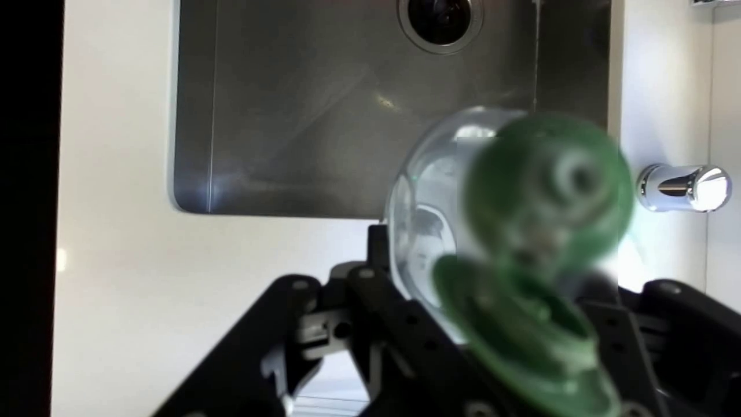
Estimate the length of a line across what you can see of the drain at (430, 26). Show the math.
True span ≈ 11.0 cm
Edge pixels: (402, 26), (480, 26)
Apparent span = 480 - 402 = 78 px
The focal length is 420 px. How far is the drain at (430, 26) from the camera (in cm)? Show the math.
Depth = focal length * true span / apparent span = 420 * 11.0 / 78 = 59.2 cm
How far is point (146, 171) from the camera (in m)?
0.350
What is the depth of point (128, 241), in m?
0.348
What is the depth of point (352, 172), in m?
0.550
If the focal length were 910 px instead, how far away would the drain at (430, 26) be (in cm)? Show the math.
Depth = focal length * true span / apparent span = 910 * 11.0 / 78 = 128.3 cm
